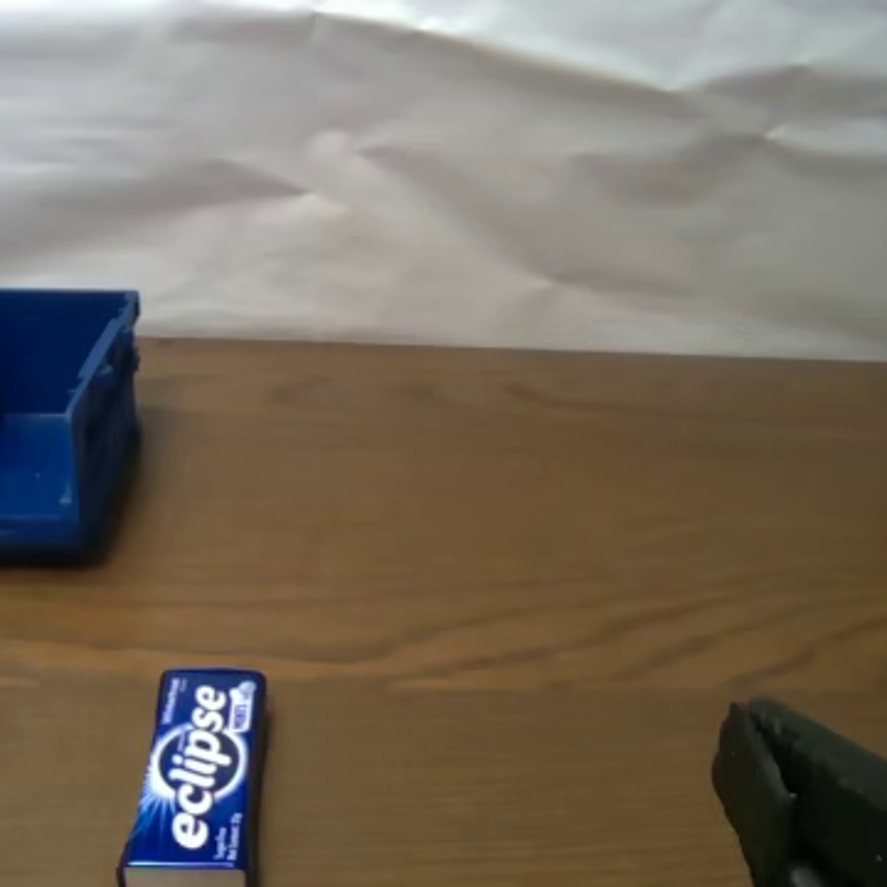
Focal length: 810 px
Gripper's trailing side when heading for the blue pack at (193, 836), camera view: right or left?
1) right 2) left
1
Does the blue pack fall inside the left half of the frame?
1) yes 2) no
1
